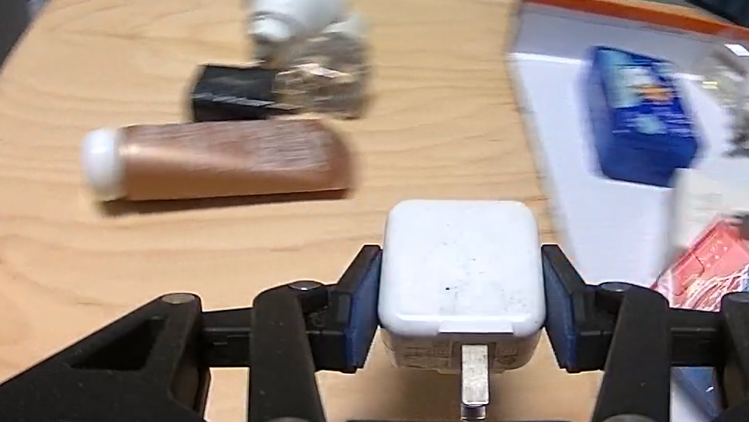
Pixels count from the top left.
Prompt: Teleop here, how wide is the white charger box at pixel (461,264) so I can set the jaws? Reply in plain English.
Response: Around 3.8 cm across.

